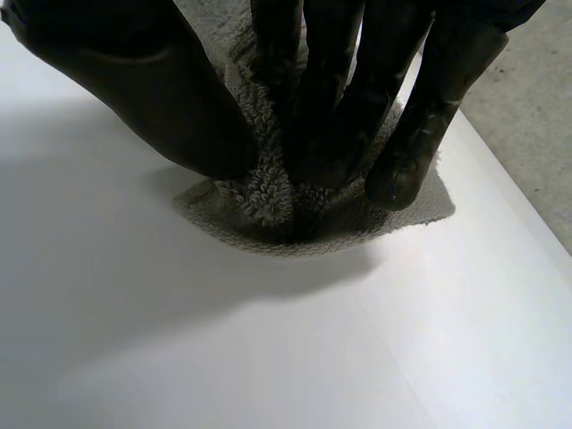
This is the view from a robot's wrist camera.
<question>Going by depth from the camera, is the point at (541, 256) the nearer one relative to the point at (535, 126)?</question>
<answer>yes</answer>
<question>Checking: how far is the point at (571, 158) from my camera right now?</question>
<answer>around 52.1cm</answer>
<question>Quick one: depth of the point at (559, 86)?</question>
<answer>around 51.1cm</answer>
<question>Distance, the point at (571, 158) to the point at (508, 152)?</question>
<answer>around 8.2cm</answer>
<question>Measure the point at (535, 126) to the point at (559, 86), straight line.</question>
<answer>around 6.1cm</answer>
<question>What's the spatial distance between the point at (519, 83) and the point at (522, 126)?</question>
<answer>around 6.6cm</answer>
